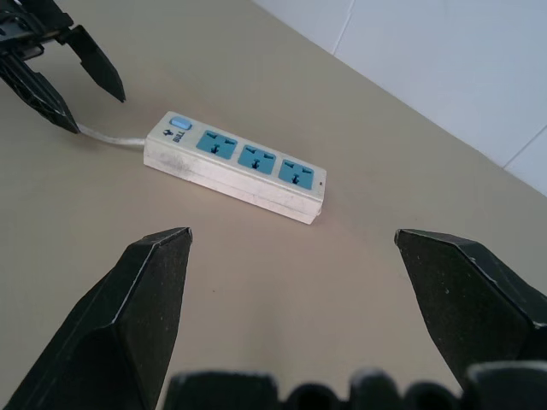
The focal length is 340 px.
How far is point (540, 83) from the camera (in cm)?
48.4
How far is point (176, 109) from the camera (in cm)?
40.3
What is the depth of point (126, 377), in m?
0.063
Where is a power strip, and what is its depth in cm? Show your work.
Location: (235, 167)
Edge pixels: (148, 134), (323, 199)
Apparent size = √((323 − 148)² + (199 − 134)²) = 187 px
Physical size ≈ 17.5 cm
Depth = focal length × physical size / apparent size = 340 × 17.5 / 187 = 31.8 cm
